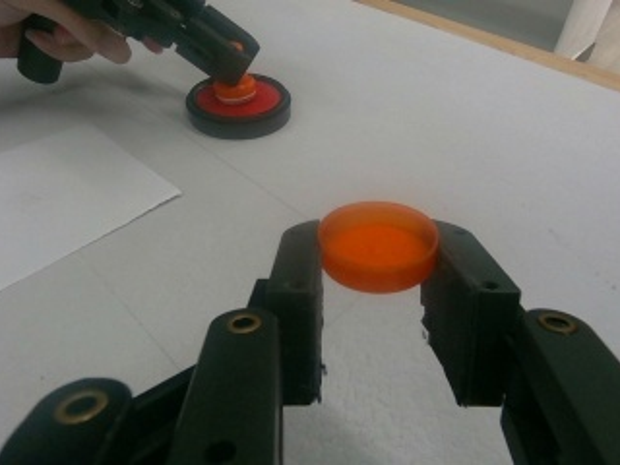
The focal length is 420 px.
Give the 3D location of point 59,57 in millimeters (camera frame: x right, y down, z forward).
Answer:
(-156, -110, 272)

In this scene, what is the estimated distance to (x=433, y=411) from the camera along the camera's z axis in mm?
148

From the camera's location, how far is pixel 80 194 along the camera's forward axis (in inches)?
9.01

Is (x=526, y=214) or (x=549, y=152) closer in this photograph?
(x=526, y=214)

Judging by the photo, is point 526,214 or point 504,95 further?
point 504,95

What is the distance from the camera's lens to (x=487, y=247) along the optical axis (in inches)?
8.07

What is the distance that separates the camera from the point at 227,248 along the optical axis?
203 millimetres

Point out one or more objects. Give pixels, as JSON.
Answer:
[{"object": "orange disc", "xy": [376, 243]}]

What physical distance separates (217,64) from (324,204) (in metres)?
0.11

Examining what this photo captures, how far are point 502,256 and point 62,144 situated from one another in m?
0.26

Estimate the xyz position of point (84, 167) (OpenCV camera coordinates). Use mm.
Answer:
(-127, -37, 245)

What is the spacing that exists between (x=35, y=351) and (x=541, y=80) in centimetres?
38.8

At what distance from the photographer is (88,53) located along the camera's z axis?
0.896 feet

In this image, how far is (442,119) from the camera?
0.961 feet

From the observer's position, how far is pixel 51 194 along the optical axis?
9.00 inches

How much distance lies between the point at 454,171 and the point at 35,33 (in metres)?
0.27

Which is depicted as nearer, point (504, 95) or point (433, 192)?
point (433, 192)

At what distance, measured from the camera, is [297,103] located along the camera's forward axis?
0.30m
